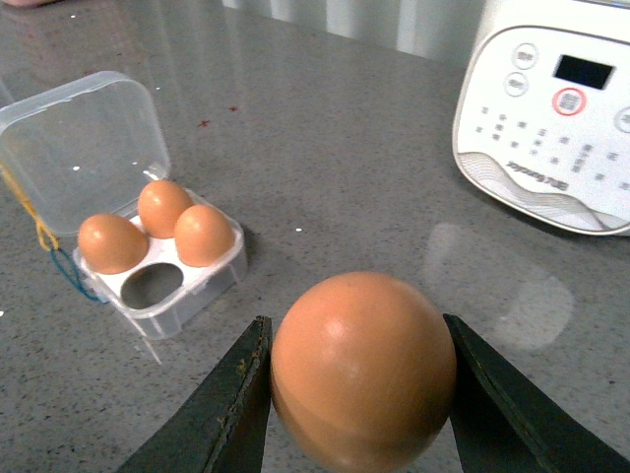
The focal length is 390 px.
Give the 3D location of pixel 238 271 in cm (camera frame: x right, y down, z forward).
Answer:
(-5.8, 2.3, 29.7)

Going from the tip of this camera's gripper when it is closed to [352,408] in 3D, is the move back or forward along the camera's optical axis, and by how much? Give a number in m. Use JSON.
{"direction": "back", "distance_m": 0.024}

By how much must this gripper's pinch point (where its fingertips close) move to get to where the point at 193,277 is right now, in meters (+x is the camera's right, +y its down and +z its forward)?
(-0.091, 0.002, 0.164)

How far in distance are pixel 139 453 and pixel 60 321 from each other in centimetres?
28.1

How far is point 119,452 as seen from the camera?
0.726ft

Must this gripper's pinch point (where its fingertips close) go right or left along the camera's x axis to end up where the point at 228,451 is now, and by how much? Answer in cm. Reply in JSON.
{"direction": "left", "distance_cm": 2.2}

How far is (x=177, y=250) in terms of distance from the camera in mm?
276

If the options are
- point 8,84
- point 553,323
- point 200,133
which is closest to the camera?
point 553,323

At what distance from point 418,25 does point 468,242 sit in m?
0.414

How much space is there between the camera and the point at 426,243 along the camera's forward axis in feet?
1.055

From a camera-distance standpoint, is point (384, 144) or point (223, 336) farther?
point (384, 144)

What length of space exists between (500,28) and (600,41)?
0.060 m

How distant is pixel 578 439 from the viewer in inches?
2.41

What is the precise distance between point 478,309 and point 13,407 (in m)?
0.311

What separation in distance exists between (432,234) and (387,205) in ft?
0.166

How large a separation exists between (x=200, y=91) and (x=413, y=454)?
1.830ft

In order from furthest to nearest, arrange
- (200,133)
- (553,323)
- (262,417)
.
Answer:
(200,133), (553,323), (262,417)

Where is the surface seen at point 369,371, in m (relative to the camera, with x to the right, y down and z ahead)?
(0.011, 0.026, 0.076)

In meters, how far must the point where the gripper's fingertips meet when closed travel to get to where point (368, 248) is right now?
0.225

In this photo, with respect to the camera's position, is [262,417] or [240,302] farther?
[240,302]

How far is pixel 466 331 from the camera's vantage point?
8.9 cm

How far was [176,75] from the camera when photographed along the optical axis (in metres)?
0.589

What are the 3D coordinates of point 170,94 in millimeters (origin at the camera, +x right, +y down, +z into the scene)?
(-202, -205, 544)

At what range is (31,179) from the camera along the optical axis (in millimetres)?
246

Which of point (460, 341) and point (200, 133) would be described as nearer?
point (460, 341)

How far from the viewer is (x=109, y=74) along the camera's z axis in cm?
25.2

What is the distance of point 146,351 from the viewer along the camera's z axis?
10.46 inches
